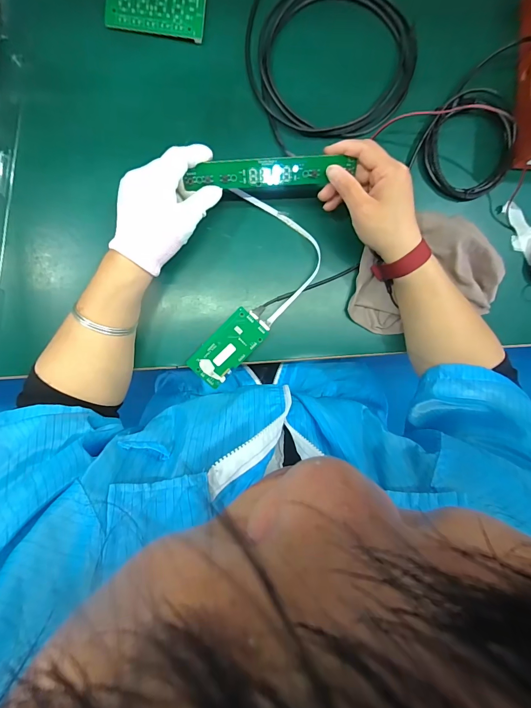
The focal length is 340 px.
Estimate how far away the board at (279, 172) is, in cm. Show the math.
Edge pixels: (183, 176), (355, 170)
Physical size ≈ 17.7 cm
Apparent size = sqrt((355 - 183)^2 + (176 - 170)^2) = 172 px
Depth = focal length * physical size / apparent size = 340 * 17.7 / 172 = 35.0 cm
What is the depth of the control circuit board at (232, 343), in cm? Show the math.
Edge pixels: (256, 315), (198, 376)
Physical size ≈ 10.3 cm
Apparent size = sqrt((256 - 198)^2 + (376 - 315)^2) = 84 px
Depth = focal length * physical size / apparent size = 340 * 10.3 / 84 = 41.7 cm
